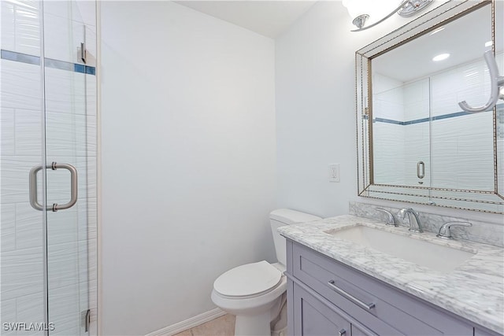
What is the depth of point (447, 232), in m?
0.850
